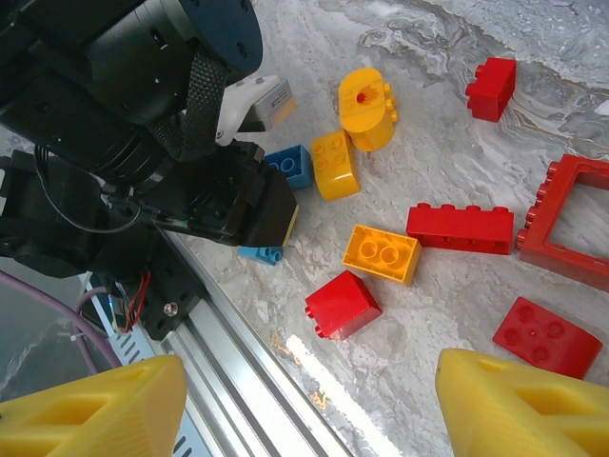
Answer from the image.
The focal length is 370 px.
depth at the blue brick at column 292, row 161:
32 cm
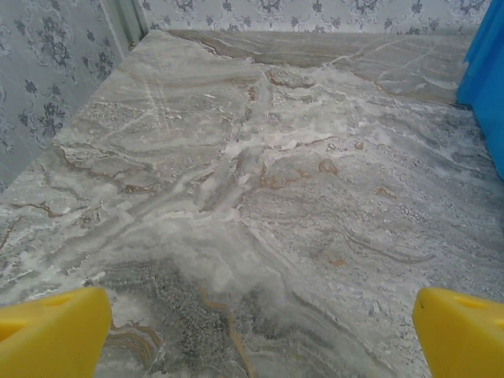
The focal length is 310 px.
depth at the blue bin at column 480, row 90:
24 cm
